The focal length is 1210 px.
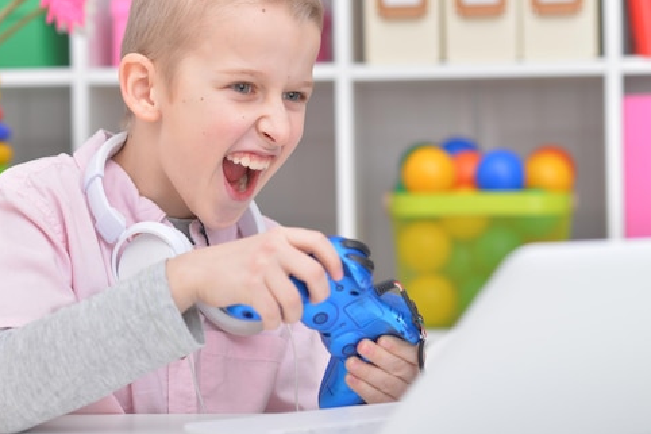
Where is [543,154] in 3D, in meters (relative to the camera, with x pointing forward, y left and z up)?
(2.31, -0.42, 0.12)

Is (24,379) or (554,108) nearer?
(24,379)

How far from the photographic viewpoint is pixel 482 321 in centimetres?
51

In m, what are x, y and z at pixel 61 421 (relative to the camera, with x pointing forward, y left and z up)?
(0.81, 0.18, -0.14)

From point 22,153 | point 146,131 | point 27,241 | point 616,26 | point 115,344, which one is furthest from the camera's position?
point 22,153

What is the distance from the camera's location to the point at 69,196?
1001mm

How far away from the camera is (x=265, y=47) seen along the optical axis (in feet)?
3.39

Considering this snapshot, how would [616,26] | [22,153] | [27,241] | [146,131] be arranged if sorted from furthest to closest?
1. [22,153]
2. [616,26]
3. [146,131]
4. [27,241]

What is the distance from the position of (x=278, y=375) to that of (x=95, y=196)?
26 cm

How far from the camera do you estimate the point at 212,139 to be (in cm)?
106

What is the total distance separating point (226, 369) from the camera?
109 centimetres

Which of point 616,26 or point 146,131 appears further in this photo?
point 616,26

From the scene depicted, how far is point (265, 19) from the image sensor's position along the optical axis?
1.04 meters

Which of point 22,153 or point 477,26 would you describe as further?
point 22,153

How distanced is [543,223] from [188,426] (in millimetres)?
1662

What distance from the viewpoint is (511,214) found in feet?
7.34

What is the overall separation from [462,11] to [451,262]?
470 mm

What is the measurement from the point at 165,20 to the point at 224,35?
0.25ft

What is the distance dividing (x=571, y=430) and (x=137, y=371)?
0.30 metres

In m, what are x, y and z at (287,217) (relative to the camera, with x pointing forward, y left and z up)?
(2.67, 0.09, 0.00)

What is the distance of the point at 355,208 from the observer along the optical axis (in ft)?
7.64

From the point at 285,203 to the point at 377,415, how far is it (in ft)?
6.36

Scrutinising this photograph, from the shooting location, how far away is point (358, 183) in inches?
96.2
